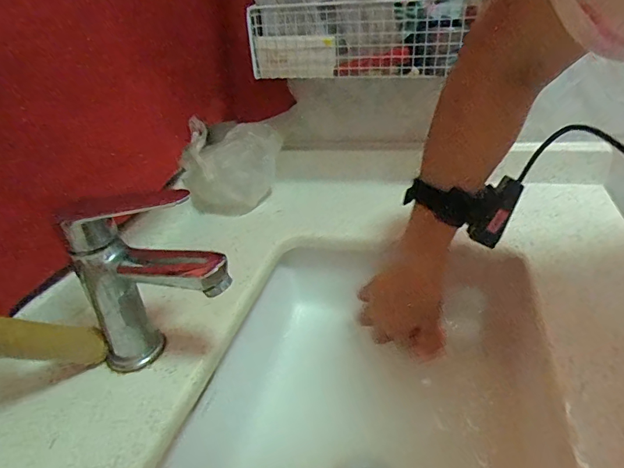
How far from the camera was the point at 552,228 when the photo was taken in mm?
522

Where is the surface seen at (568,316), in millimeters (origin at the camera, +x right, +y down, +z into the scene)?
(242, 78, 405)

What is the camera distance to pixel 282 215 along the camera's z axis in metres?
0.624

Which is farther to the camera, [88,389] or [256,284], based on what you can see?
[256,284]

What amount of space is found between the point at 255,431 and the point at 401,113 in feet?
1.592

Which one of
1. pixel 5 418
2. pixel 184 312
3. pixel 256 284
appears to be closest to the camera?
pixel 5 418

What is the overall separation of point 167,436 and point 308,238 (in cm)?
29.8

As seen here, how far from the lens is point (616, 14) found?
22.4 centimetres

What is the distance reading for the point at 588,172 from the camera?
23.94 inches

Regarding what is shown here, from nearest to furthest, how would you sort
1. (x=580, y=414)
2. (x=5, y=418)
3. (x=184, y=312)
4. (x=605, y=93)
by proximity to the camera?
1. (x=580, y=414)
2. (x=5, y=418)
3. (x=184, y=312)
4. (x=605, y=93)

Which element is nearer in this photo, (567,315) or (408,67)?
(567,315)

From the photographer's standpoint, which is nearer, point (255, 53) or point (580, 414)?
point (580, 414)

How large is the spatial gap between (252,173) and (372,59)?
0.725 feet

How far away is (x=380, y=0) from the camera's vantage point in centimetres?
48.0

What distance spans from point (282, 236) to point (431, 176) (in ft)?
0.780

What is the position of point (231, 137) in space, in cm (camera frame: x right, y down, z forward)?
(-11.3, -13.7, 60.8)

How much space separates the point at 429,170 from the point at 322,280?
27.2cm

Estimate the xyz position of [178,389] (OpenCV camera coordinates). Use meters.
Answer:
(-0.116, 0.135, 0.373)

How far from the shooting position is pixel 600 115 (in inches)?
22.37

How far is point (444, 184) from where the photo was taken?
396 mm

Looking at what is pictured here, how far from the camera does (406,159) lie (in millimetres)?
656

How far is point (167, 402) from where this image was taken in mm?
362
